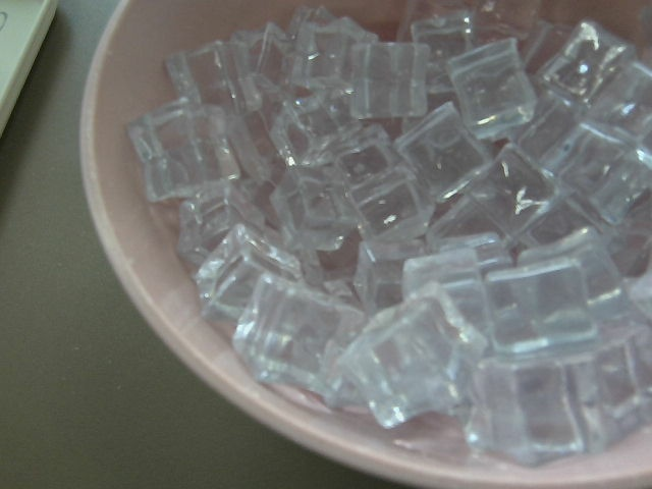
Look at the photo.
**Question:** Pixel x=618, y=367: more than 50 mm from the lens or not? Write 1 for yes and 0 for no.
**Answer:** 1

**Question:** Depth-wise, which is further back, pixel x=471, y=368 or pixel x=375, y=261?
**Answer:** Given pixel x=471, y=368 and pixel x=375, y=261, the farther one from the lens is pixel x=375, y=261.

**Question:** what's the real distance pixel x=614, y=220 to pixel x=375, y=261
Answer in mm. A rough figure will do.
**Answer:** Pixel x=375, y=261 lies at a distance from pixel x=614, y=220 of about 76 mm.

